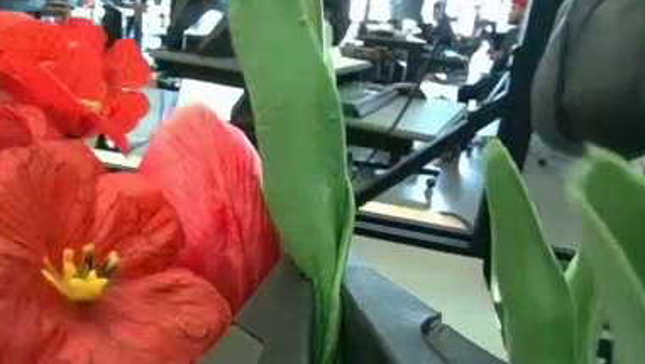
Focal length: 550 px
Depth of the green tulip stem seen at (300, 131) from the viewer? 93mm
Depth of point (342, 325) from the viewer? 82mm
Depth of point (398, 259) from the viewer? 760mm
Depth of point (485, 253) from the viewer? 791mm
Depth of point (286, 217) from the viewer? 94mm
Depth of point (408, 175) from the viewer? 799mm
